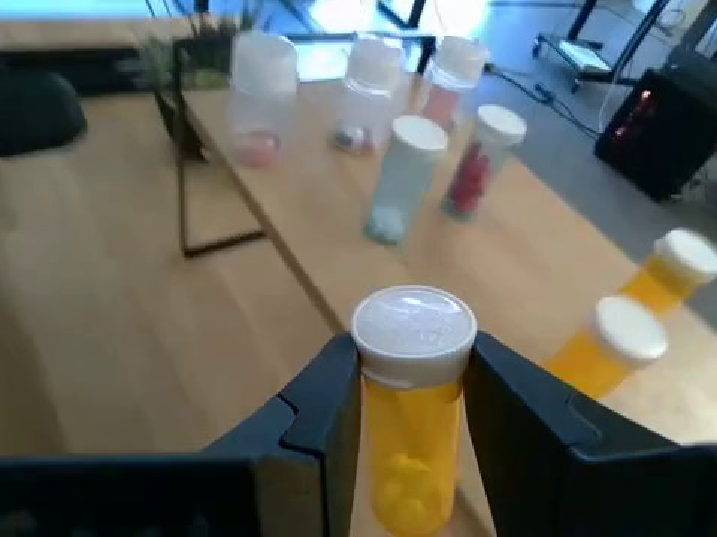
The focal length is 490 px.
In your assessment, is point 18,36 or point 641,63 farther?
point 641,63

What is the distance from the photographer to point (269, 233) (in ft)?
0.81

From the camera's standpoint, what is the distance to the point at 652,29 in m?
3.00

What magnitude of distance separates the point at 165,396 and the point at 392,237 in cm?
18.8

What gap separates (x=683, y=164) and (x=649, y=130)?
0.767 feet

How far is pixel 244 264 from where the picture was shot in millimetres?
408

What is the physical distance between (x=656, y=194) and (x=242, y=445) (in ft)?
9.39

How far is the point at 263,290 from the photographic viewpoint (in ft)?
1.30

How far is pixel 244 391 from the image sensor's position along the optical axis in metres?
0.33

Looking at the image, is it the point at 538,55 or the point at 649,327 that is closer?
the point at 649,327

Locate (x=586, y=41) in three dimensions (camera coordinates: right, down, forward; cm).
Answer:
(163.9, -163.9, 342.0)

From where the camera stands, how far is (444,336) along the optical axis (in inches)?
3.77

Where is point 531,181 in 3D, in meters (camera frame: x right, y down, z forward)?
(0.118, -0.060, 0.329)

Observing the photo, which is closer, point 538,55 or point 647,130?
point 647,130

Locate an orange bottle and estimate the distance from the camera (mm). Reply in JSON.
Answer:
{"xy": [404, 391], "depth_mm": 95}

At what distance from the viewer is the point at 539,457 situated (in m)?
0.07

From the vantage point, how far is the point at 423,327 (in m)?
0.10

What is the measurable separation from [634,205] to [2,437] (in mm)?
2590
